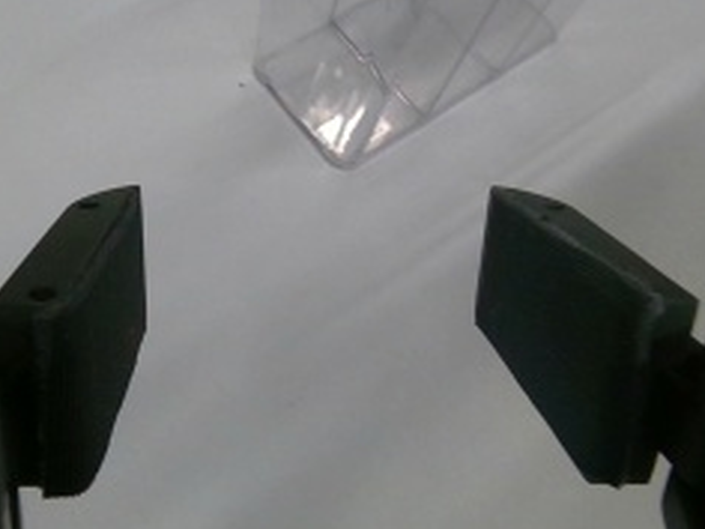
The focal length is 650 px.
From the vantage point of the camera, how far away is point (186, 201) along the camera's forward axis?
221mm

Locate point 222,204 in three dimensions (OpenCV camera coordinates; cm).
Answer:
(-4.6, -2.1, 22.4)

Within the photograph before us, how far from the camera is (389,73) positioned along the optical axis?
190 mm

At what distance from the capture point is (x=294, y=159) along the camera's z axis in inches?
9.34

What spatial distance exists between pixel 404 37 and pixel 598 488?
0.15m

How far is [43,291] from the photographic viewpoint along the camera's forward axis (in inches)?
2.94

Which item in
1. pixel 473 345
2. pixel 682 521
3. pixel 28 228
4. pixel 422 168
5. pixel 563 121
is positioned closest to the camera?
pixel 682 521

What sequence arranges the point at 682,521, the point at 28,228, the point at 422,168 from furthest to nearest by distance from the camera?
1. the point at 422,168
2. the point at 28,228
3. the point at 682,521

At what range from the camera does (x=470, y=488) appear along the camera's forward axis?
20.9cm

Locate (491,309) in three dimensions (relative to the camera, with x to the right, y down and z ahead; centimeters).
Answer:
(2.1, 0.7, 10.6)

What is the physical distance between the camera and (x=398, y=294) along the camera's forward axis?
0.23m

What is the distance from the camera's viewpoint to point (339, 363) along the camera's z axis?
21.3 cm

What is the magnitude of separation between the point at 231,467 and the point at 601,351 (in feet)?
0.46

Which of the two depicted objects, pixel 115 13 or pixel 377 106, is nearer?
pixel 377 106

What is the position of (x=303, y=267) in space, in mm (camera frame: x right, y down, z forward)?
(-17, 1, 222)

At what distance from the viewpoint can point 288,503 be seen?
19.5 centimetres

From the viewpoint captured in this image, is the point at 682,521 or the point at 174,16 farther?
the point at 174,16

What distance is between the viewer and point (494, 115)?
10.42 inches

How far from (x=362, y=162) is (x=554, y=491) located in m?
0.13

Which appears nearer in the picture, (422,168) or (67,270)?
(67,270)

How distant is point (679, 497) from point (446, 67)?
165mm

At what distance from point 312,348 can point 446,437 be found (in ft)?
0.17
